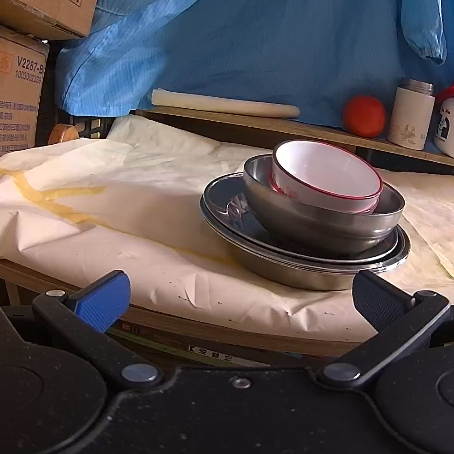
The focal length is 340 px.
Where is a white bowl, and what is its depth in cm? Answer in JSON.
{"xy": [315, 173], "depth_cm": 26.4}
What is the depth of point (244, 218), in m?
0.249
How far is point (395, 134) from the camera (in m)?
0.512
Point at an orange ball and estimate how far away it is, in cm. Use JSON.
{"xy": [364, 114], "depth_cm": 50.6}
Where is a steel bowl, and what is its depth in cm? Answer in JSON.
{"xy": [323, 231], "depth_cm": 21.1}
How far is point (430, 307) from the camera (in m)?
0.083
